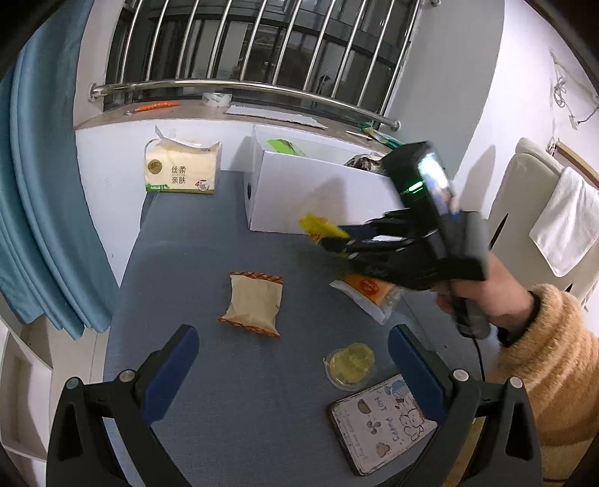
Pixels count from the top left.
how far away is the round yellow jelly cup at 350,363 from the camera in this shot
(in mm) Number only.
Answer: 192
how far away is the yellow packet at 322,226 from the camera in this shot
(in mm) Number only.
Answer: 266
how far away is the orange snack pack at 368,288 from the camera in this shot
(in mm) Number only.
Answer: 273
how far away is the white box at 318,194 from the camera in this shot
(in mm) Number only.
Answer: 304
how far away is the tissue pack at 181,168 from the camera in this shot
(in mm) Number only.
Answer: 327
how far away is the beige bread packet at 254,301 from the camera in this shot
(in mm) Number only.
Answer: 212
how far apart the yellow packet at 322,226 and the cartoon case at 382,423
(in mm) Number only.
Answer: 217
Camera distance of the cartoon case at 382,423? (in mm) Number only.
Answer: 150
